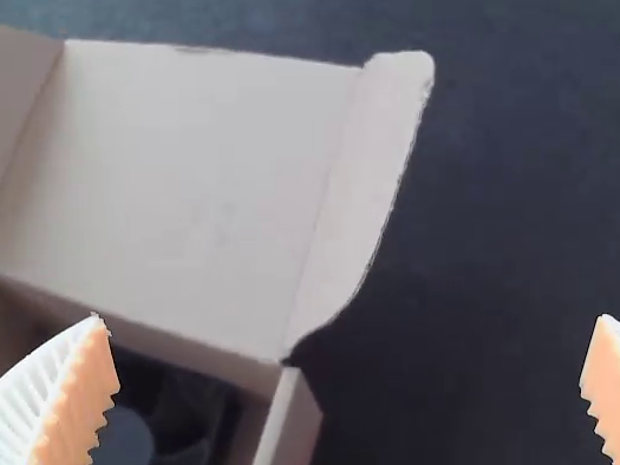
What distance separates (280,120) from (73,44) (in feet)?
0.417

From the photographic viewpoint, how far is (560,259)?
335 mm

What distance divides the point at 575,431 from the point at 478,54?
254 mm

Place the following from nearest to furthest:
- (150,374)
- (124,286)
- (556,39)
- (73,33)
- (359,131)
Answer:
(359,131), (124,286), (150,374), (556,39), (73,33)

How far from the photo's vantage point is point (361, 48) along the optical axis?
1.398 feet

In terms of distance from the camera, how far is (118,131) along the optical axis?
0.278 m

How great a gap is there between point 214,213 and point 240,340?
5.3 centimetres

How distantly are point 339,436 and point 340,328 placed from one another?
57 millimetres

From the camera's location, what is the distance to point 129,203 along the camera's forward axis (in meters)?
0.266

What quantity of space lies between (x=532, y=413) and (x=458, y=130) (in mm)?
177

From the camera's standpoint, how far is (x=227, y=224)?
10.03 inches

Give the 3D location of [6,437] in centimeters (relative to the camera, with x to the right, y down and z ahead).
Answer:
(-5.1, 3.4, 9.2)

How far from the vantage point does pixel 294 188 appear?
0.834ft

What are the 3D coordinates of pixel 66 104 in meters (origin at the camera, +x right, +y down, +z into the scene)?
(-0.119, -0.062, 0.289)

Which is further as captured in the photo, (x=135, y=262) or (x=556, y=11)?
(x=556, y=11)

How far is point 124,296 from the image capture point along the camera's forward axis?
0.253 metres

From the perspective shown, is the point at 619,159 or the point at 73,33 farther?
the point at 73,33

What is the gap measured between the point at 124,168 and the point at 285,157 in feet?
0.236

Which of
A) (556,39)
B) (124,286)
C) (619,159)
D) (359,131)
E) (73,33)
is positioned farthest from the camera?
(73,33)

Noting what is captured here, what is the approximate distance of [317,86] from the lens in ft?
0.877

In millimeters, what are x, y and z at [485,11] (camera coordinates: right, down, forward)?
(126, -161, 434)

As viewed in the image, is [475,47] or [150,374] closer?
[150,374]

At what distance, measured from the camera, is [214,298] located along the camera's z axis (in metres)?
0.246
